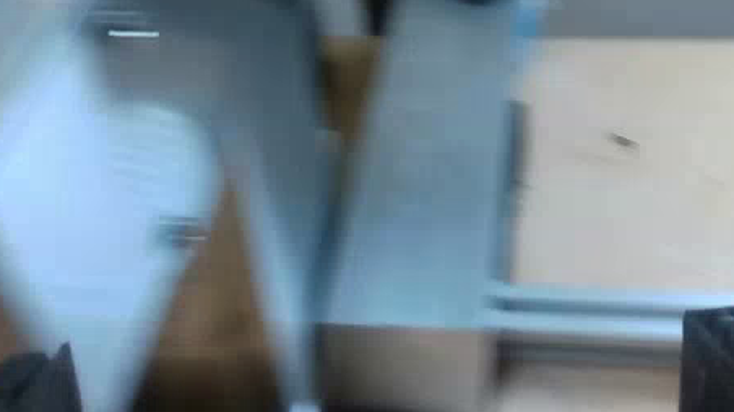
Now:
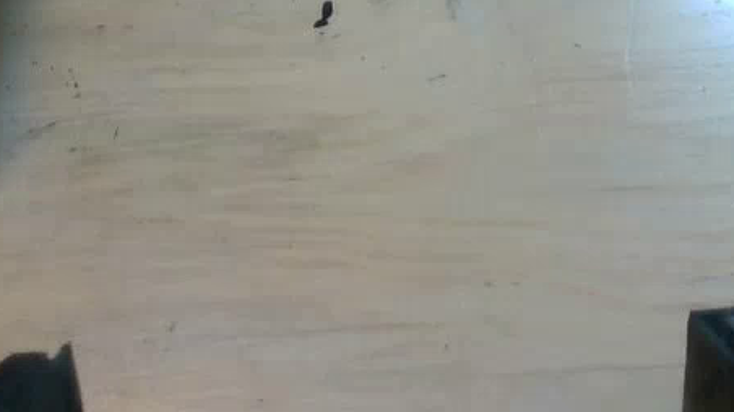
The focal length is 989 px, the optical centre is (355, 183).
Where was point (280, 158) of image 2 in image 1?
out of view
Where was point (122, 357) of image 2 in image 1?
out of view
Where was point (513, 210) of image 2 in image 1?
out of view
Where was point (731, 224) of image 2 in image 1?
out of view
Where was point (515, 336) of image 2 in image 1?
out of view
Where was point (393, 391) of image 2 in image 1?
out of view
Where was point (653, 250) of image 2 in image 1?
out of view
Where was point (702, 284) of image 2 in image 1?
out of view
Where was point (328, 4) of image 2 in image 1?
out of view
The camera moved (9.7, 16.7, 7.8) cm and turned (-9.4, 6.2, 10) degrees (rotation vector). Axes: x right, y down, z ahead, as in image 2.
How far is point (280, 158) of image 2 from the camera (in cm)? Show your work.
In image 1: out of view, so can't triangulate
Depth by eye ≈ 33.9 cm
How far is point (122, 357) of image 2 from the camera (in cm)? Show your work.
In image 1: out of view, so can't triangulate
Depth by eye ≈ 30.5 cm
